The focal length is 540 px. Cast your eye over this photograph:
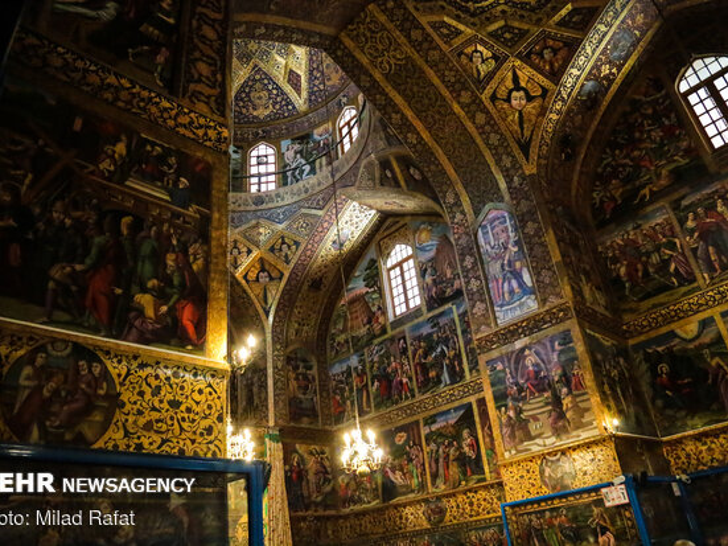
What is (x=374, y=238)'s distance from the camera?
631 inches

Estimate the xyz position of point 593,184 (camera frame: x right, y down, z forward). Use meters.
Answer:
(5.02, -1.93, 11.84)

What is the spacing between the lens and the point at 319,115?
16.2m

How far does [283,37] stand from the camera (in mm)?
9739

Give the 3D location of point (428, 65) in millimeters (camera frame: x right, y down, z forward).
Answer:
(1281, -4106, 10682)

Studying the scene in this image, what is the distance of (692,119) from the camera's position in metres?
10.7

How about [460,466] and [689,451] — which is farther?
[460,466]

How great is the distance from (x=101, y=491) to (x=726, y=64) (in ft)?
41.1

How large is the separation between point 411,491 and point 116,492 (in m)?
11.1

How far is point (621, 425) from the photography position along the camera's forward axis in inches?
347

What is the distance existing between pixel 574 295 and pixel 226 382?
7037 millimetres

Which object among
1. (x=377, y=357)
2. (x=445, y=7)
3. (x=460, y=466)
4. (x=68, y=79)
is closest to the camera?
(x=68, y=79)

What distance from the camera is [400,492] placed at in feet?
43.1

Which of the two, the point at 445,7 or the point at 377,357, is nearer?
the point at 445,7

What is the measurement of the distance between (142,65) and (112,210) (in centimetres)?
167

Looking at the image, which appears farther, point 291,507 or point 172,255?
point 291,507

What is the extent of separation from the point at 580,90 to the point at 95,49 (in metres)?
9.04

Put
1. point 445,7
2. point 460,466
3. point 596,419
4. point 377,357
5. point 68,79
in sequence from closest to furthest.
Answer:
point 68,79, point 596,419, point 445,7, point 460,466, point 377,357

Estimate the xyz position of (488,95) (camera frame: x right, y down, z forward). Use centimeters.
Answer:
(253, -360, 1100)

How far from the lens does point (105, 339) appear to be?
3899mm

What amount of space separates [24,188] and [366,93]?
808 cm

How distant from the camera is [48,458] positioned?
265 cm

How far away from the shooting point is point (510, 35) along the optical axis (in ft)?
34.5
